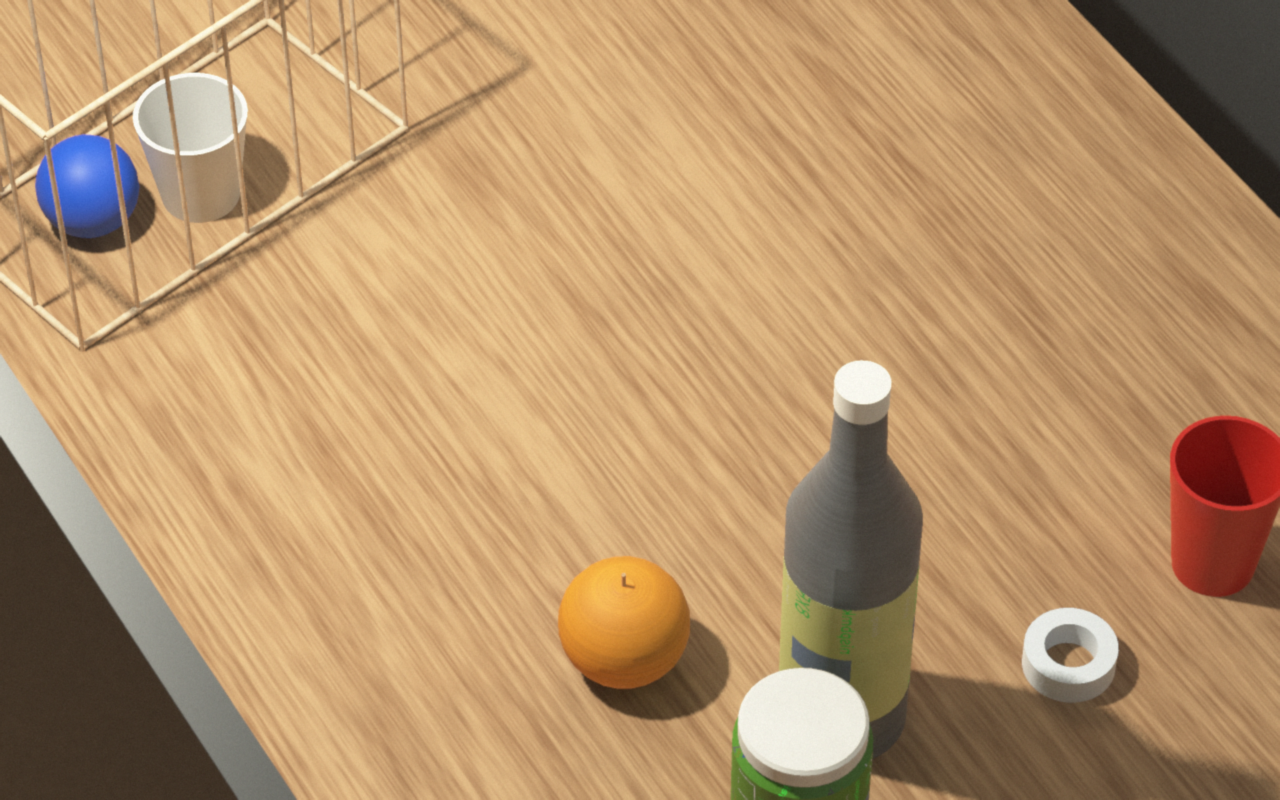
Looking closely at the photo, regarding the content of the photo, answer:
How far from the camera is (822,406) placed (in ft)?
7.998

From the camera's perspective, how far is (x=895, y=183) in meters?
2.560

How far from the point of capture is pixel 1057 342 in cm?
247.1

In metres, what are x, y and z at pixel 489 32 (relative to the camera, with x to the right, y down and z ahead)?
(-0.103, -0.251, 2.651)

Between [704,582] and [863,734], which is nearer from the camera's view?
[863,734]

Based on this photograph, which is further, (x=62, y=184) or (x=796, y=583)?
(x=62, y=184)

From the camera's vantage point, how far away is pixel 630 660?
2.253 meters

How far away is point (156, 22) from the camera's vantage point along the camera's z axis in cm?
256.5

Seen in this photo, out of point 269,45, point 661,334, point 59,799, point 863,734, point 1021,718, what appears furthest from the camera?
point 269,45

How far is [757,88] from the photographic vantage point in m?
2.616

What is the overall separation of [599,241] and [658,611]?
35.6 cm

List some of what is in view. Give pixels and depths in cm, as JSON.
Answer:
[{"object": "bottle", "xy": [855, 558], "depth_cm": 211.8}]

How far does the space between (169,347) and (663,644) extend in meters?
0.417

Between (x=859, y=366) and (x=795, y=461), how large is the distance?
0.350 metres

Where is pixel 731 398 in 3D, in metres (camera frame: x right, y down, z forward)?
(0.057, -0.001, 2.442)

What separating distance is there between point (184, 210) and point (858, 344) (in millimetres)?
436

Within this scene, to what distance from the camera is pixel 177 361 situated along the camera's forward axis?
2.463 metres

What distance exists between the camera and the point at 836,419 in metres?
2.072
